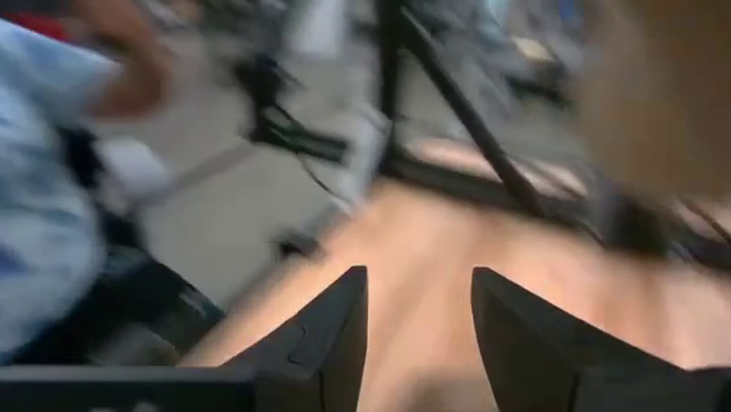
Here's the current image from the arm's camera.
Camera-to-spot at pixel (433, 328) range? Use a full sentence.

From the lens, the spot at pixel (433, 328) is about 405 millimetres away.

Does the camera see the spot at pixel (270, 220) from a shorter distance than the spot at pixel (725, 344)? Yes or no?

No.

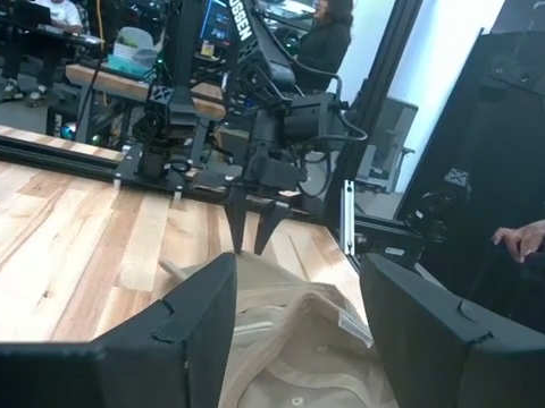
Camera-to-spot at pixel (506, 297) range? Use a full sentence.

From the lens, the spot at pixel (506, 297) is about 2068 millimetres away.

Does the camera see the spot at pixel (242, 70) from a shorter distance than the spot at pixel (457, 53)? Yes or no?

Yes.

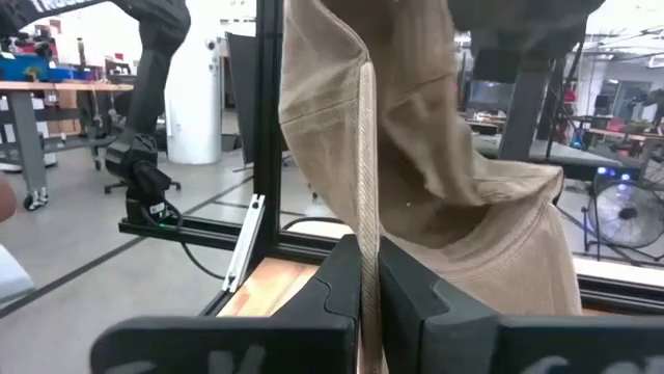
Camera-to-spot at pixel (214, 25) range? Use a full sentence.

From the lens, the spot at pixel (214, 25) is about 3812 millimetres away.

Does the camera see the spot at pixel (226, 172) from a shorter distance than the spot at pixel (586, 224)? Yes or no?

No.

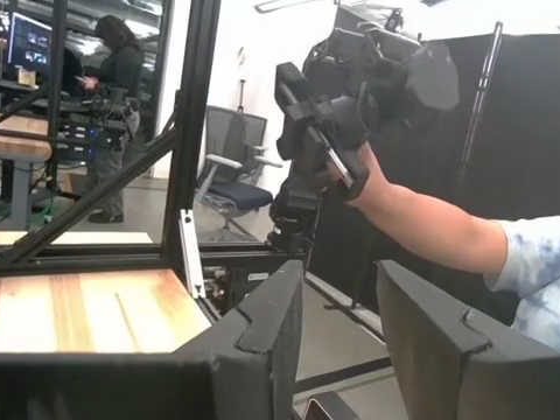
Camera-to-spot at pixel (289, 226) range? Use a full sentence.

From the lens, the spot at pixel (289, 226) is about 779 millimetres away.

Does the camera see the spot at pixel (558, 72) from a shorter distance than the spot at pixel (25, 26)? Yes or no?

Yes.

